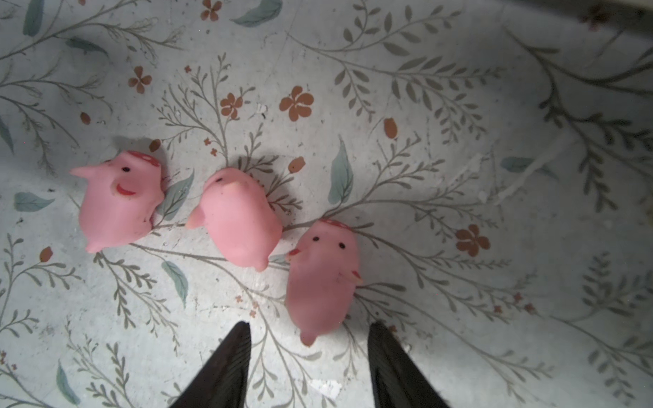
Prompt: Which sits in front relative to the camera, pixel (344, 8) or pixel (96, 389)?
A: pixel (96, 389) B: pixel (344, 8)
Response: B

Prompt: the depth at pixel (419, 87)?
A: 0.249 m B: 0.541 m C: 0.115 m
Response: C

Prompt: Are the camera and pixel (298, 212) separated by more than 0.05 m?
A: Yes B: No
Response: A

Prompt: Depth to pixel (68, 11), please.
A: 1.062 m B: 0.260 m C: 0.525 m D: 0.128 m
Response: D

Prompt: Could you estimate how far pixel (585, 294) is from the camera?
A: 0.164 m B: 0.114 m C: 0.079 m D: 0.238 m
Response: B

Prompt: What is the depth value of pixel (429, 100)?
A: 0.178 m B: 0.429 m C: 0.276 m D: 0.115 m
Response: D

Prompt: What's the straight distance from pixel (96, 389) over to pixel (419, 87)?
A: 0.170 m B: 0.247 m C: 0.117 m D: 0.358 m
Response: B

